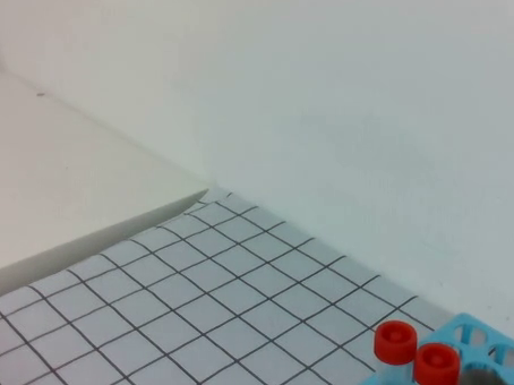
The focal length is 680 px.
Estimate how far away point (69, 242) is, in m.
0.70
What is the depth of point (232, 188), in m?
0.76
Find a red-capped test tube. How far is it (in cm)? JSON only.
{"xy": [394, 342], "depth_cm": 44.4}
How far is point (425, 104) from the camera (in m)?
0.54
